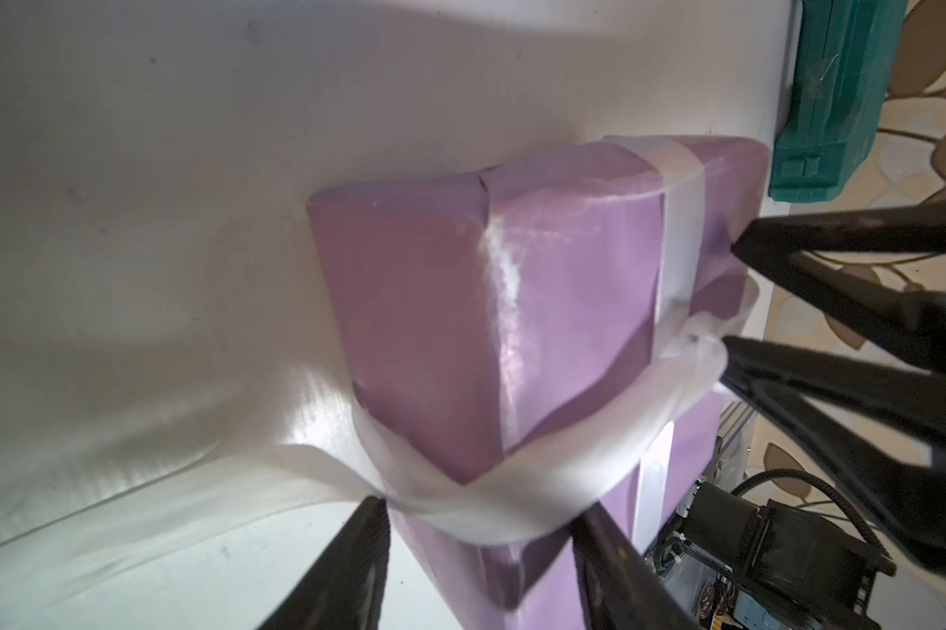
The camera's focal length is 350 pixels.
1. Depth to the white ribbon @ x=346, y=463, please. Reply in plain English.
The camera's distance to the white ribbon @ x=346, y=463 comes out to 0.132 m.
2. Is the white ribbon @ x=346, y=463 left or right of the gripper, and by how much? Reply in plain English.
Taken left-right from the claw, the white ribbon @ x=346, y=463 is located 0.050 m to the left.
